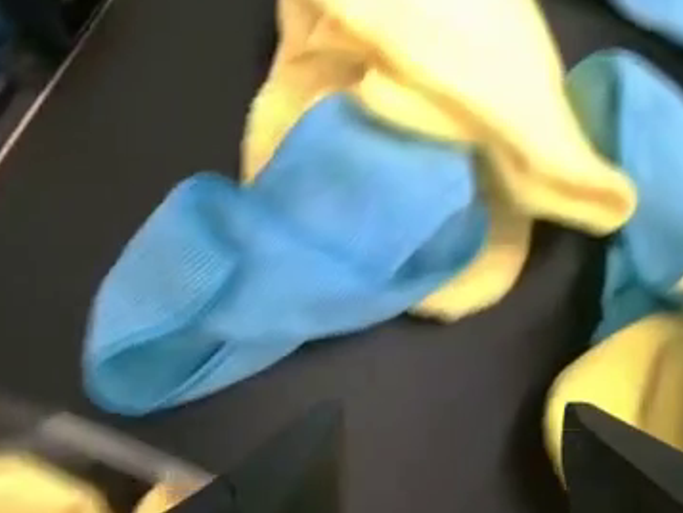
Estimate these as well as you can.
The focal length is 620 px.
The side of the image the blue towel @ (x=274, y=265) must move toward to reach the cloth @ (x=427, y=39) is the right.
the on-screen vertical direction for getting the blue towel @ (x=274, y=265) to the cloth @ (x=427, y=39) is up
